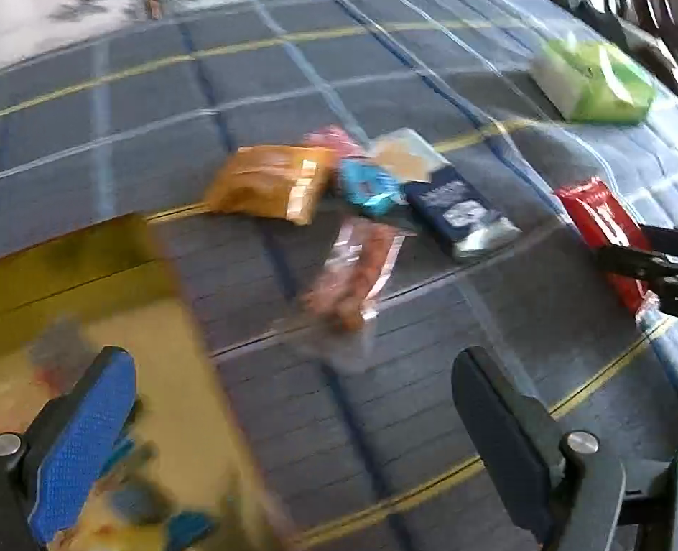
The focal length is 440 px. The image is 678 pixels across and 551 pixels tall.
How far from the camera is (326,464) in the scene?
210 mm

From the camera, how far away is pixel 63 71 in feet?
1.265

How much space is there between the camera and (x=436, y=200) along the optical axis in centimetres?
29.4

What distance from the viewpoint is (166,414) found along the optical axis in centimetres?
21.3

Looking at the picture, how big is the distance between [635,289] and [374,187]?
19.1 centimetres

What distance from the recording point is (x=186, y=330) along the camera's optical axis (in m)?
0.241

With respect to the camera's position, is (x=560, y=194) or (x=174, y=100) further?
(x=174, y=100)

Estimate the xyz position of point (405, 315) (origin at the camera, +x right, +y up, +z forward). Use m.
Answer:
(0.040, -0.024, 0.261)

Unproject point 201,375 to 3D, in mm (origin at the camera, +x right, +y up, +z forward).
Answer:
(-73, -55, 228)

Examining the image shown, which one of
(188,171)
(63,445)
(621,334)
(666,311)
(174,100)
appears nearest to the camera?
(63,445)

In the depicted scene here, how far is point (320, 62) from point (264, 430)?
356mm

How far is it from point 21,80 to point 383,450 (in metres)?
0.523

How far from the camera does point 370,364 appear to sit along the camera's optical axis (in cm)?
24.2

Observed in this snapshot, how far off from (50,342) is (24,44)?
0.930m

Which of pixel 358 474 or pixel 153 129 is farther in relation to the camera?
pixel 153 129

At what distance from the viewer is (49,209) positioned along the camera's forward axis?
27.9 centimetres

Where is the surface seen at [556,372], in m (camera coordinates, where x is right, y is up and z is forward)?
(0.135, -0.062, 0.246)

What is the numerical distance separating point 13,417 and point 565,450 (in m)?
0.239

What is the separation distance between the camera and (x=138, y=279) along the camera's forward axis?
0.836ft

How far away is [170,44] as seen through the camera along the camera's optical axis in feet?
1.381

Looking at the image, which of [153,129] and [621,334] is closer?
[621,334]

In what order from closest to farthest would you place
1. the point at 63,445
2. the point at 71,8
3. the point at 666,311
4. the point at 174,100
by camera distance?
the point at 63,445
the point at 666,311
the point at 174,100
the point at 71,8

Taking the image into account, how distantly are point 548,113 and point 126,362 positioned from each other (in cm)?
44.6
